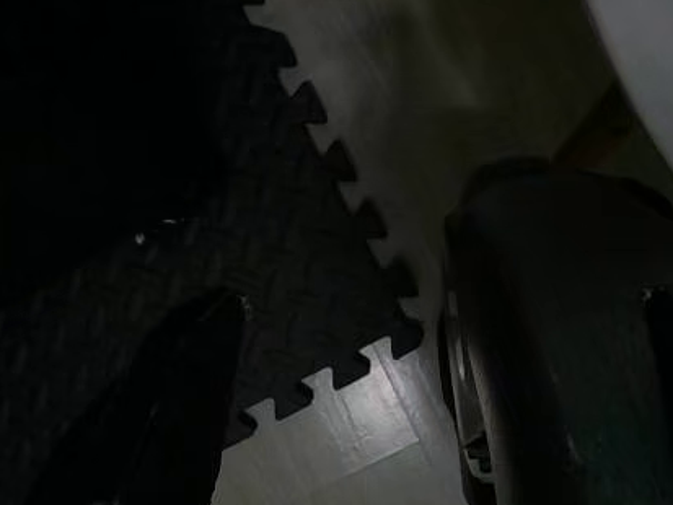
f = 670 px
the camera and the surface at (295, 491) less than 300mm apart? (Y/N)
N.
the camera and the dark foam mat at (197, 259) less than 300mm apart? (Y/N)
N.
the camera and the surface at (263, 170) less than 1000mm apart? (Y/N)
Y.
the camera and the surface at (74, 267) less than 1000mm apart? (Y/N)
Y.
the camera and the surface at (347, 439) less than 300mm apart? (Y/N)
N.
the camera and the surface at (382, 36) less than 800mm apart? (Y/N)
Y.
